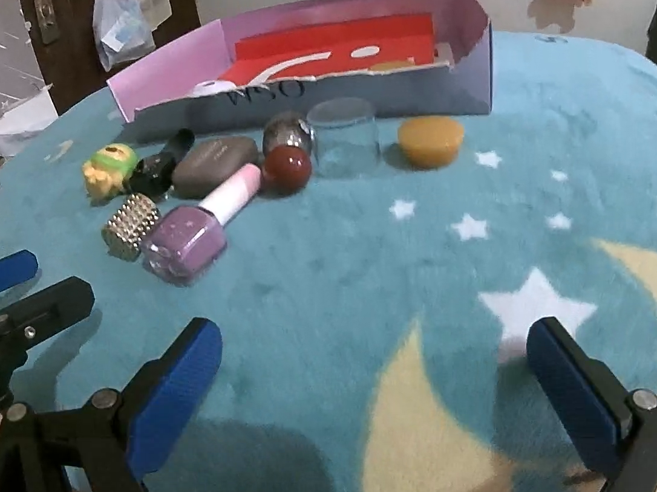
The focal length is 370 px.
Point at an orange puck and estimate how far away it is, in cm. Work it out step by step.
Location: (429, 141)
Endpoints: (397, 142), (462, 142)
Size in pixels = 462 − 397 = 65 px
Physical size ≈ 3.5 cm
Distance = focal length × physical size / size in pixels = 370 × 3.5 / 65 = 19.9 cm
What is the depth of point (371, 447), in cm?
9.6
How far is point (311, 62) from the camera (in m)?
0.387
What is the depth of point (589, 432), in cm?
6.4
